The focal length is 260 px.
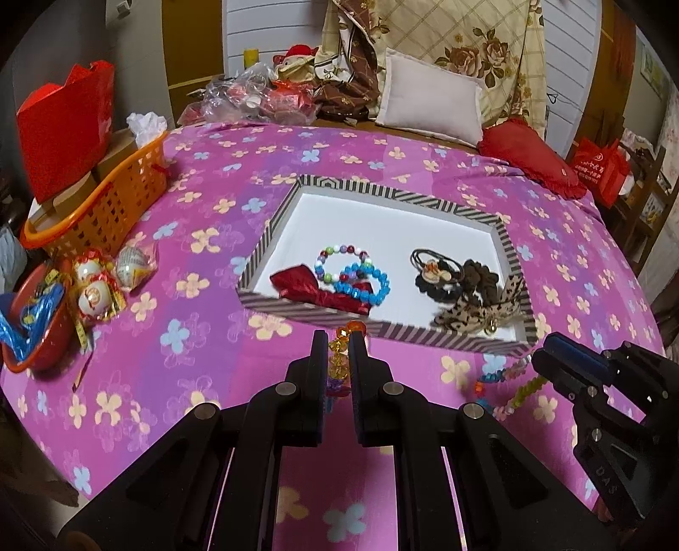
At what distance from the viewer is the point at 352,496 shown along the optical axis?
159mm

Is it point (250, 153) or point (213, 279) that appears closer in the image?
point (213, 279)

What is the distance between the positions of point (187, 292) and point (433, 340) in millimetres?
280

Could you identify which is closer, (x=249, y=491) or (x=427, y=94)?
(x=249, y=491)

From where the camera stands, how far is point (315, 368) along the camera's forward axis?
0.294 ft

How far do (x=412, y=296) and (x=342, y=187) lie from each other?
0.655 ft

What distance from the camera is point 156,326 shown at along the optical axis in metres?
0.244

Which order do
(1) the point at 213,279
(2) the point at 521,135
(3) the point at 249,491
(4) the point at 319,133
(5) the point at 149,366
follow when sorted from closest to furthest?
1. (3) the point at 249,491
2. (5) the point at 149,366
3. (1) the point at 213,279
4. (4) the point at 319,133
5. (2) the point at 521,135

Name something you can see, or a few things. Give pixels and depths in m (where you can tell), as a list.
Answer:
- multicoloured bead bracelet [506,387]
- red cushion [530,157]: 0.606 m
- red bow [306,284]: 0.266 m
- white pillow [432,101]: 0.727 m
- striped tray [383,327]: 0.237 m
- red box [64,127]

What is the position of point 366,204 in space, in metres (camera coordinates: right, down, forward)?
(0.047, -0.113, 0.393)

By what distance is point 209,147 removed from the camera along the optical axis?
1.705 ft

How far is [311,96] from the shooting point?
0.737 m

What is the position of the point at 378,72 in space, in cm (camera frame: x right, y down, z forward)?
(16.0, -77.5, 75.6)

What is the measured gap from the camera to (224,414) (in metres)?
0.070

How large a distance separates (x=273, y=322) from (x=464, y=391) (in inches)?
8.24

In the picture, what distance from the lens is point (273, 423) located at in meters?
0.064

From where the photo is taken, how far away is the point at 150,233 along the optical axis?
1.110 ft

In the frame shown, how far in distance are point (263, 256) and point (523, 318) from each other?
0.319m
